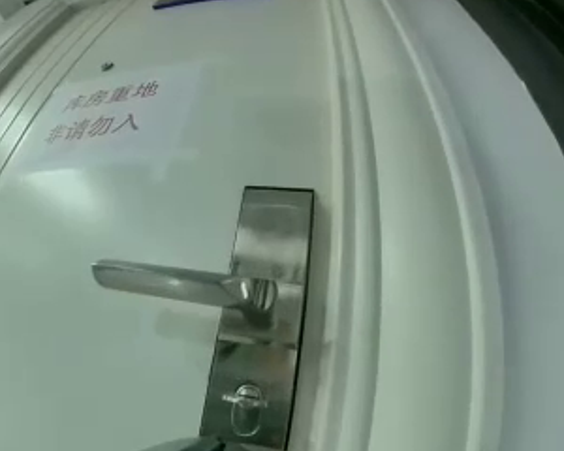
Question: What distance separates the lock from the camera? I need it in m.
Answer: 0.218

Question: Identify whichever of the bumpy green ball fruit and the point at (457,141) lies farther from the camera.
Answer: not in this picture

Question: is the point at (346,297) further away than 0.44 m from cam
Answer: no

